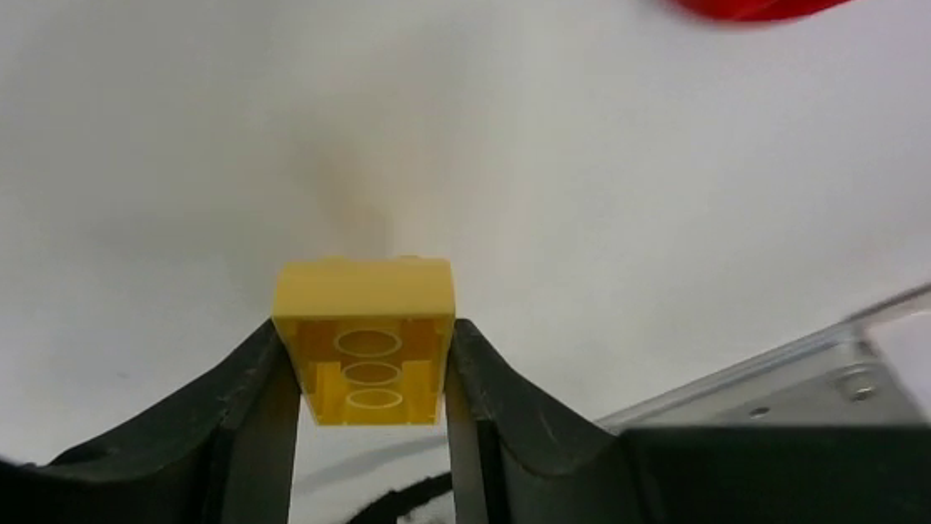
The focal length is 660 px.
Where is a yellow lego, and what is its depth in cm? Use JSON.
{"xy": [366, 327], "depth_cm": 11.7}
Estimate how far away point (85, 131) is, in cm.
14.0
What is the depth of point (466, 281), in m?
0.182
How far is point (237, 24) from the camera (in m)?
0.123
